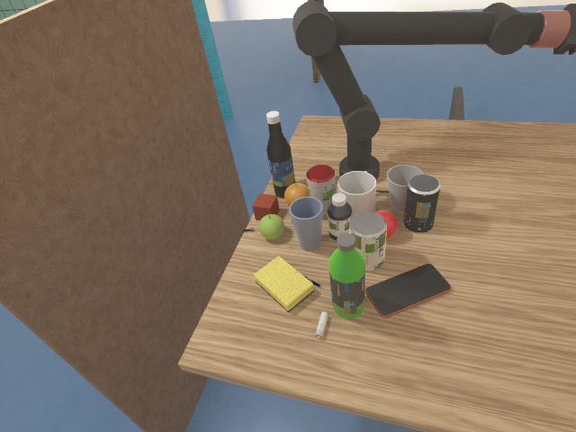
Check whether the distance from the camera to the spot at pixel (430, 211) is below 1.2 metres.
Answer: Yes
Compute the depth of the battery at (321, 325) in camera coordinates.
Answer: 0.716 metres
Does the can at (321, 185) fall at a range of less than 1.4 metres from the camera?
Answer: Yes
